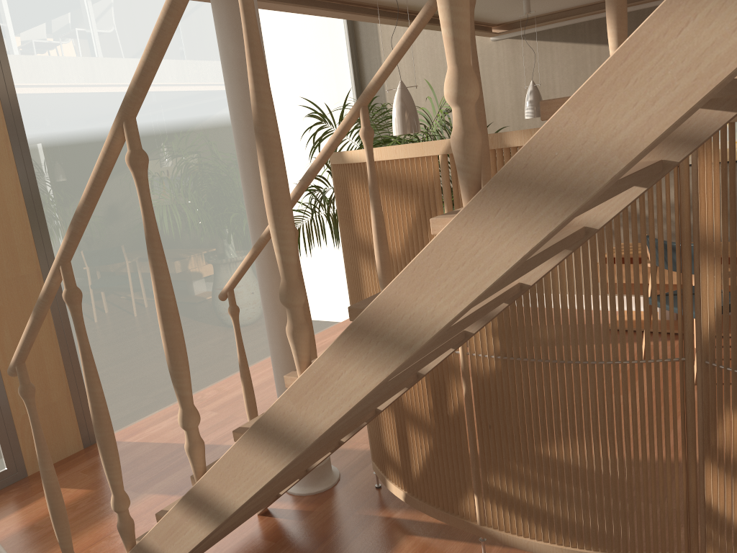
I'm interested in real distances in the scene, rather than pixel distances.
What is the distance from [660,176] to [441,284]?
3.10 feet

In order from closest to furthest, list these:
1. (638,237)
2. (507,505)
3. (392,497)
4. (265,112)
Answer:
(265,112)
(507,505)
(392,497)
(638,237)

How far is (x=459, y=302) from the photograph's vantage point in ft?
3.40

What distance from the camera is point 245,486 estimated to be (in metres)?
1.49

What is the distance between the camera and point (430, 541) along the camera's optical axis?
8.83 ft

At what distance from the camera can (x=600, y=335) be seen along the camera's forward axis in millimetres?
2092

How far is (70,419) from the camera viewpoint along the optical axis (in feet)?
13.1

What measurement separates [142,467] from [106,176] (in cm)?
262

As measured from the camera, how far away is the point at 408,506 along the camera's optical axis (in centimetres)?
296

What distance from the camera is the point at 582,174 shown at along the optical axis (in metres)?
0.87

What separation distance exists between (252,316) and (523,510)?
3.31 meters

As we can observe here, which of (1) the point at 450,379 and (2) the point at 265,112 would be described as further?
(1) the point at 450,379

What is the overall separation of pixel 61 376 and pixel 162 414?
30.6 inches

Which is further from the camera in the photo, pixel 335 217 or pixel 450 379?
pixel 335 217

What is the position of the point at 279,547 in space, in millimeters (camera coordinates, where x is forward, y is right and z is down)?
(2784, -388, 1182)

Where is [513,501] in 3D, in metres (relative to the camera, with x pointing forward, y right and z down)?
(2.40, 0.55, 0.85)

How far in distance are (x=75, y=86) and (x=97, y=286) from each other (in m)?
1.27

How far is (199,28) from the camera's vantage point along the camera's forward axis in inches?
188

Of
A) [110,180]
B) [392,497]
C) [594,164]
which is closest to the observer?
[594,164]

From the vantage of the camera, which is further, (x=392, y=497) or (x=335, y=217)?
(x=335, y=217)

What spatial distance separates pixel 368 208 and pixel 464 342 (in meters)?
0.71

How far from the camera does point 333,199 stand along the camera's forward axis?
466cm

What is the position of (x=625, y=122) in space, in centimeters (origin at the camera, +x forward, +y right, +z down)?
(83, 33, -20)
